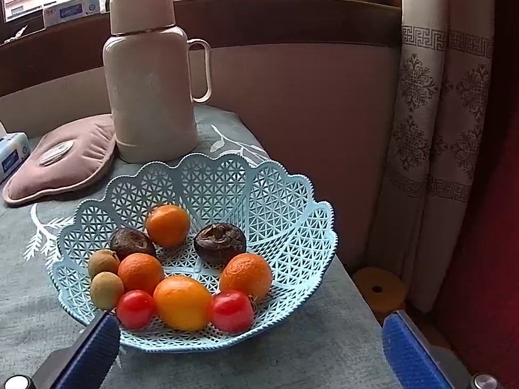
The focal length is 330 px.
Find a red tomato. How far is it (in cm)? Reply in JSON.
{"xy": [232, 315], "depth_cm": 19.7}
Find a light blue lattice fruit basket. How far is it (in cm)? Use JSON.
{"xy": [271, 204], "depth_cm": 29.8}
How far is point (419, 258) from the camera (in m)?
0.915
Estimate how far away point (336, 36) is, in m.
0.670
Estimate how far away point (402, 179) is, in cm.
83.2
